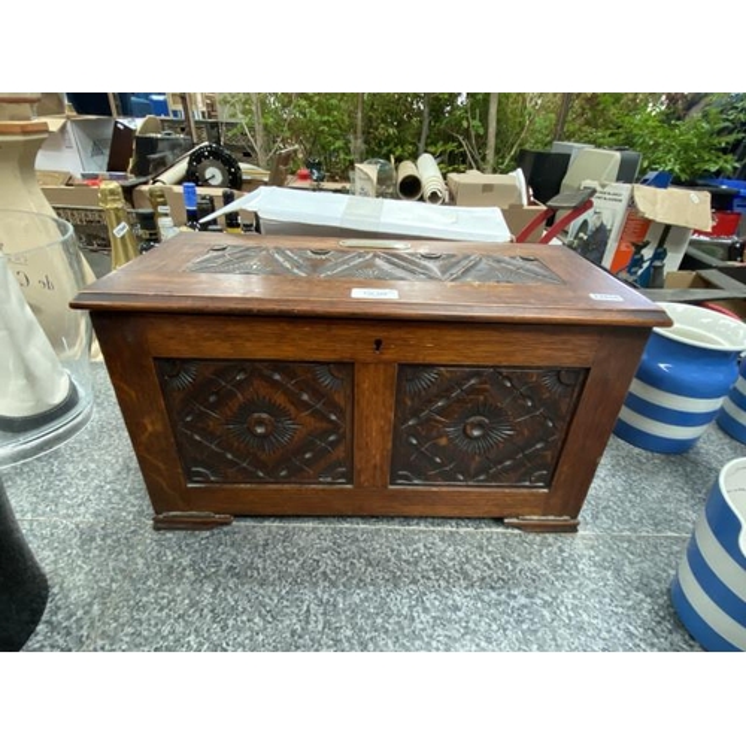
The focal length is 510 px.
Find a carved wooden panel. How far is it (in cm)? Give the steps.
Pixel: (376, 266)
Opposite edges: (194, 260), (558, 278)
Apparent size = sqrt((558 - 194)^2 + (278 - 260)^2) = 364 px
Real size ≈ 38.0 cm
Distance from the camera = focal length * real size / apparent size = 510 * 38.0 / 364 = 53.2 cm
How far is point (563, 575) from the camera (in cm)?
51.7
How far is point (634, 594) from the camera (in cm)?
50.0
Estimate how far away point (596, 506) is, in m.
0.591
